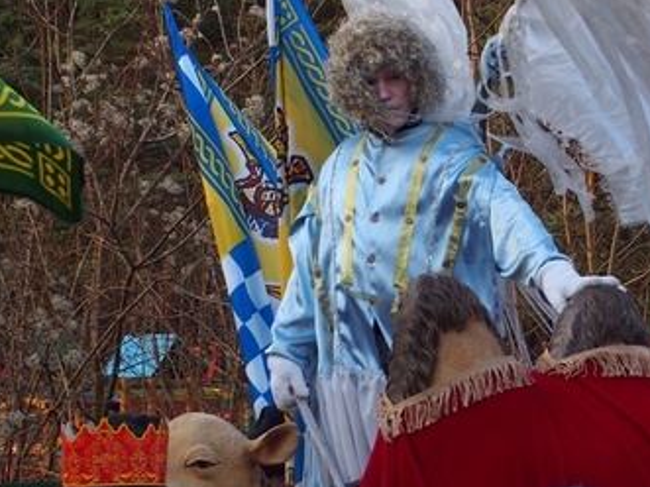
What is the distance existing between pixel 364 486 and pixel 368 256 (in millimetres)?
1991

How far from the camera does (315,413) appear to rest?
12.4 meters

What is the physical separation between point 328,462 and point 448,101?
3.72ft

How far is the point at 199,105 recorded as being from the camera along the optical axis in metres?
15.0

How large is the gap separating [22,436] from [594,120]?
645 cm

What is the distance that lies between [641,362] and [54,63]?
35.8ft

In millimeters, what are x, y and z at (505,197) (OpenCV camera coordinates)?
(497, -127, 11997)

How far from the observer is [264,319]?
14444 mm

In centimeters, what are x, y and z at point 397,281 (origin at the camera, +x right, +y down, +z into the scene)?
(20, 11, 1212)

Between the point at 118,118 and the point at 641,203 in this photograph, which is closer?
the point at 641,203

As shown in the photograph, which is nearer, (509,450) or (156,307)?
(509,450)

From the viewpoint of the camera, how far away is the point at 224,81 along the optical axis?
2112 cm

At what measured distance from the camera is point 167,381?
21371mm

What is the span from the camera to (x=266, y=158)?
14813 millimetres

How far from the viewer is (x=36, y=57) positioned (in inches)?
1111

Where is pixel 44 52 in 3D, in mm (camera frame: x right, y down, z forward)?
(-1373, -936, 21379)

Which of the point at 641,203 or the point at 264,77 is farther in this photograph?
the point at 264,77

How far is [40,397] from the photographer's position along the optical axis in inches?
741

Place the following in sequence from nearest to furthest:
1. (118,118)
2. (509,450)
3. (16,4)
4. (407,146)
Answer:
(509,450), (407,146), (118,118), (16,4)

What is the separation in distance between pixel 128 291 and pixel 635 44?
6.65 meters

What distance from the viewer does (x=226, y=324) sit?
20777 millimetres

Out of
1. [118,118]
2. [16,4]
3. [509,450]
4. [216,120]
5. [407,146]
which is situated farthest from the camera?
[16,4]

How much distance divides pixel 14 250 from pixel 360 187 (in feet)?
24.3
